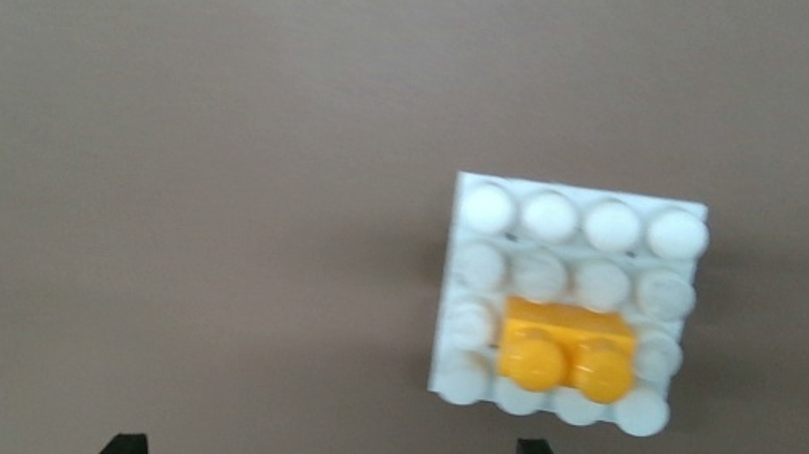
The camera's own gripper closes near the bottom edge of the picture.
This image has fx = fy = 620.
Along the line the hand is pointing, how far ahead of the fingertips does the yellow block lie?
Approximately 13.4 cm
Could you tell me how far to the left or right the yellow block is from the fingers?
Right: 10.4 cm
